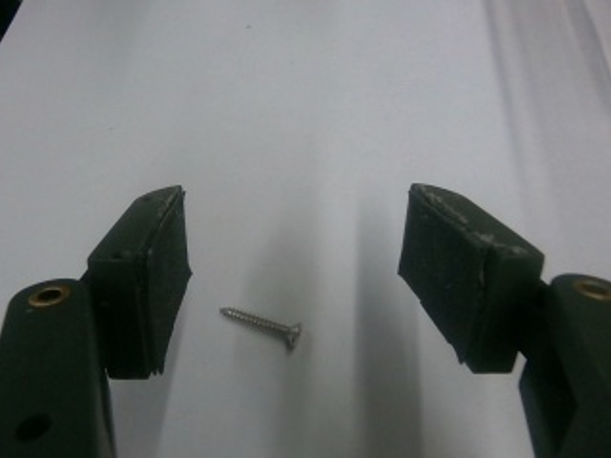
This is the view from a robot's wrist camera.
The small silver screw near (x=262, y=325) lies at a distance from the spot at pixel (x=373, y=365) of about 3.2 centimetres.
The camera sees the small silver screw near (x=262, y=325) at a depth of 11.8 centimetres.
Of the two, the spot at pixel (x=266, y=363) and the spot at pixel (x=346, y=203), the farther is the spot at pixel (x=346, y=203).
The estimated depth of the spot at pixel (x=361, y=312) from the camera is 11.9 centimetres.
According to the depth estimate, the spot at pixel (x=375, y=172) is 14.1 centimetres from the camera.
